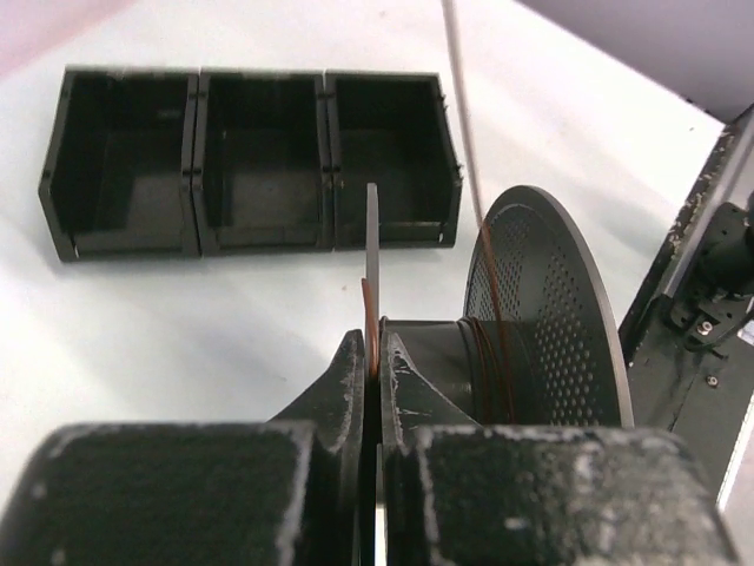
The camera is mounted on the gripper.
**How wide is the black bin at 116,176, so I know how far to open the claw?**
Something like 0.118 metres.

